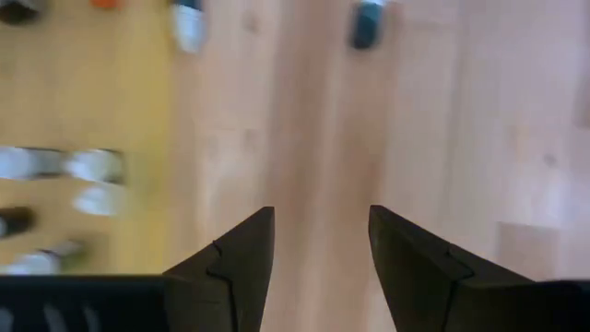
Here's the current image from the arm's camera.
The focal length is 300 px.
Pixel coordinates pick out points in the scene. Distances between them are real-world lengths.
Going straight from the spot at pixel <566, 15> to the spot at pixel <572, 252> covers 168 mm.
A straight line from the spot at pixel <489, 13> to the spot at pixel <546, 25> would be 42 mm long.
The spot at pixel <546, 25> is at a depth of 208 mm.
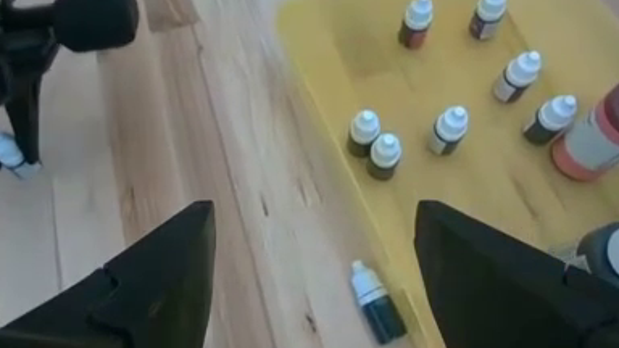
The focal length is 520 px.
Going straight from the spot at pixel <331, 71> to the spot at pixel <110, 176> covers 171 mm.
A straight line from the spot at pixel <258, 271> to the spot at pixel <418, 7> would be 206 mm long.
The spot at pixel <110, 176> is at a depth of 349 mm.
